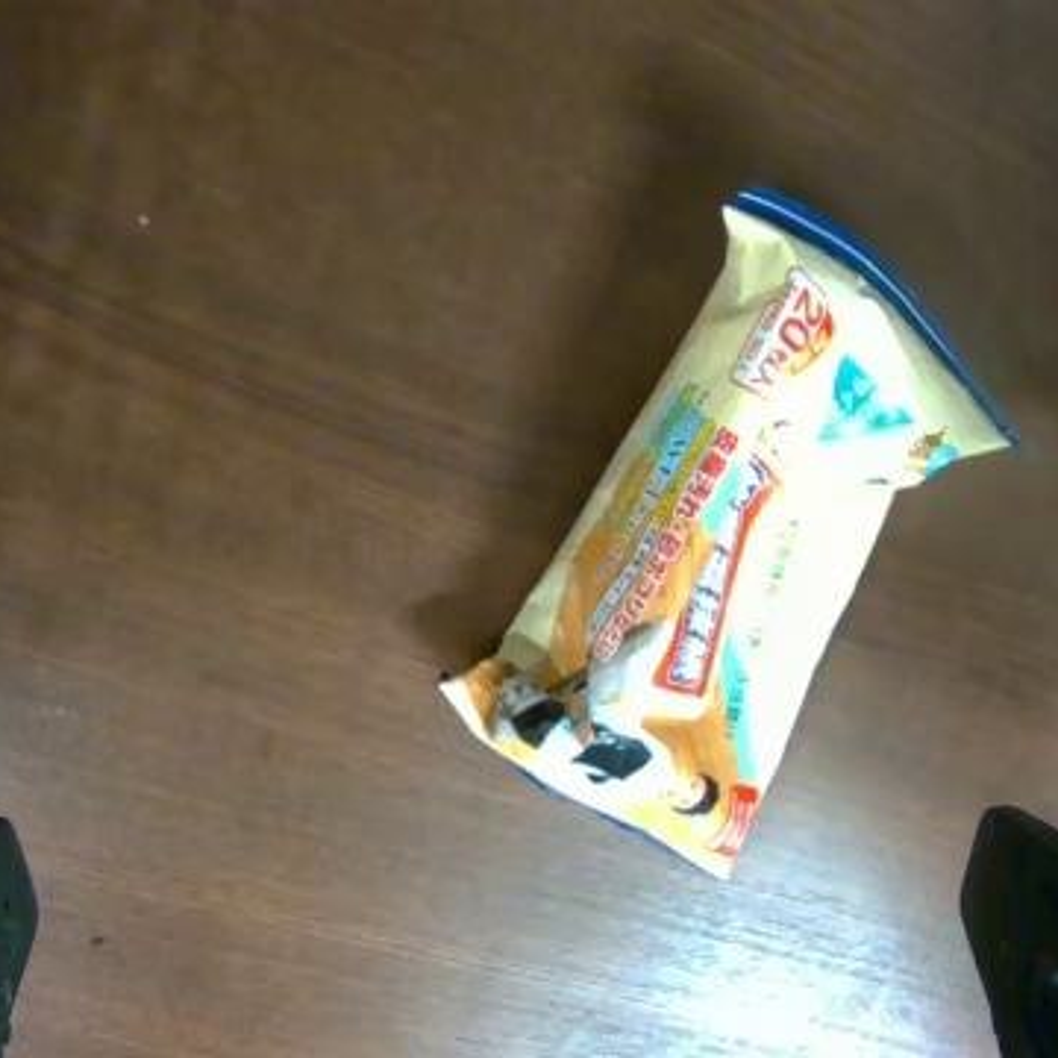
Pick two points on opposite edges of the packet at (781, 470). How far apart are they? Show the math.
Physical size ≈ 19.6 cm
Opposite edges: (583, 802), (896, 280)
Size in the image = √((896 − 583)² + (802 − 280)²) = 609 px
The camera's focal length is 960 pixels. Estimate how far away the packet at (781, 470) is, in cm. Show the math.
Depth = focal length × physical size ÷ size in the image = 960 × 19.6 ÷ 609 = 30.9 cm
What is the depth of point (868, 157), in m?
0.340
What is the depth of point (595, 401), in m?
0.337
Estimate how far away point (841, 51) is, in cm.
33.3
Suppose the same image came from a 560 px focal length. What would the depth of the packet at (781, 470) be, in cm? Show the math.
Depth = focal length × physical size ÷ size in the image = 560 × 19.6 ÷ 609 = 18.0 cm
